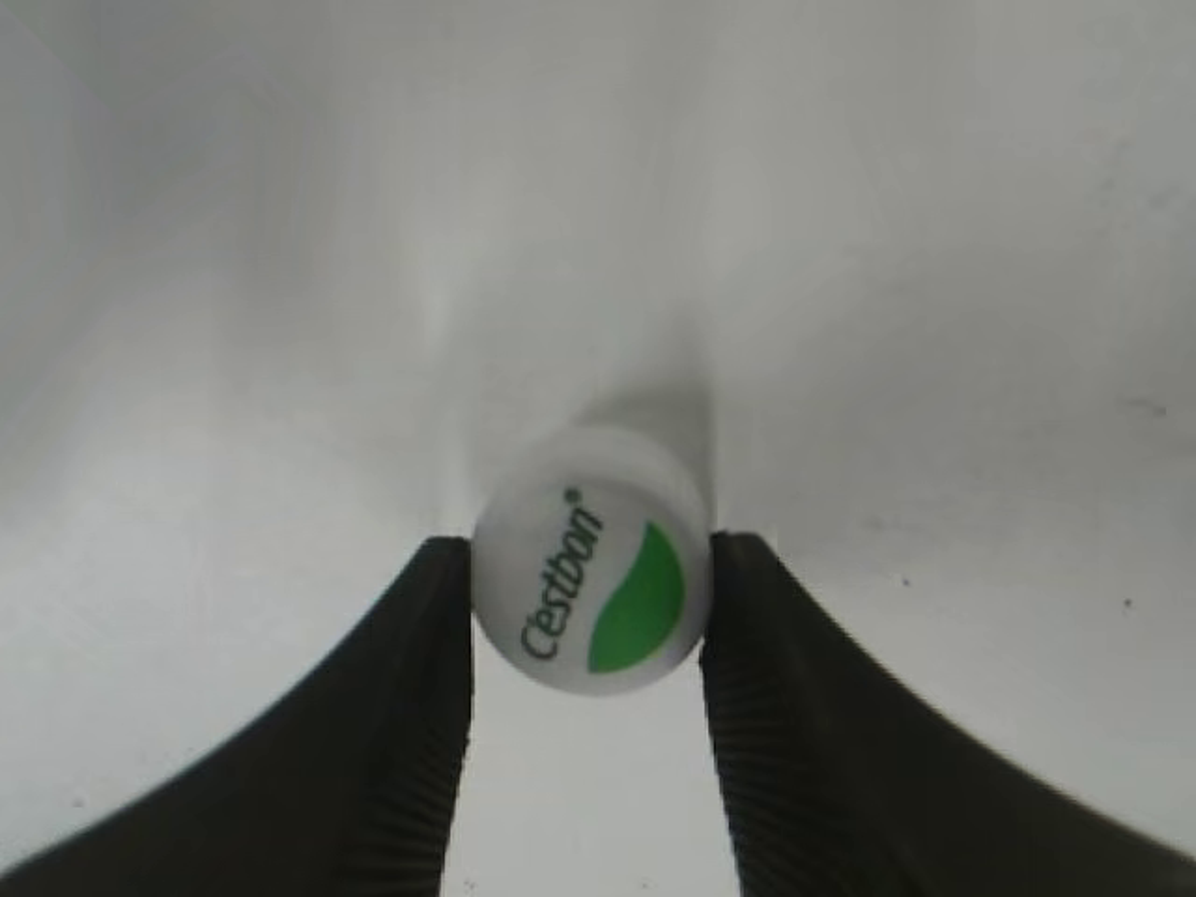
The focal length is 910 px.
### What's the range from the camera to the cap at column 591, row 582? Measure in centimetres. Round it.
About 11 centimetres from the camera.

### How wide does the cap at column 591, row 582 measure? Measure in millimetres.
About 30 millimetres across.

